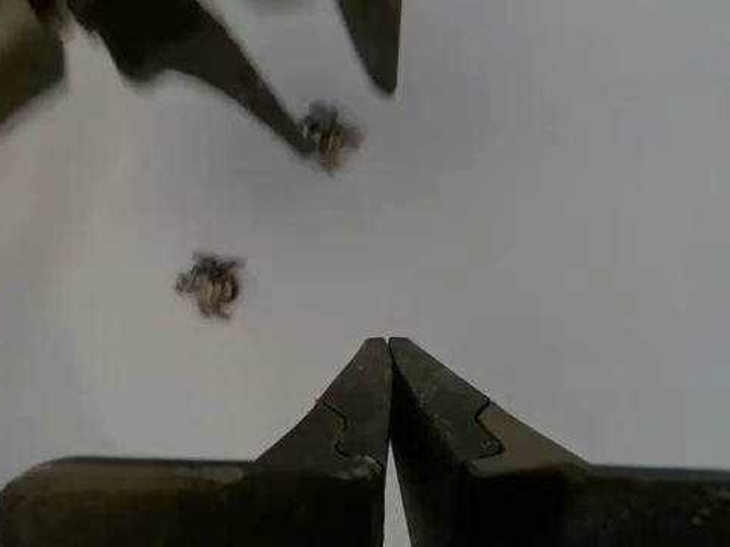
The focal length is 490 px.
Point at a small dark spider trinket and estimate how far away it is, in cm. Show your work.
Pixel: (207, 283)
Opposite edges: (178, 280), (238, 290)
Apparent size = sqrt((238 - 178)**2 + (290 - 280)**2) = 61 px
True size ~ 2.7 cm
Distance = focal length * true size / apparent size = 490 * 2.7 / 61 = 21.7 cm
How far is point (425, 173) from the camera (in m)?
0.206
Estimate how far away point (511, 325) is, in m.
0.190
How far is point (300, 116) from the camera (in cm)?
21.9
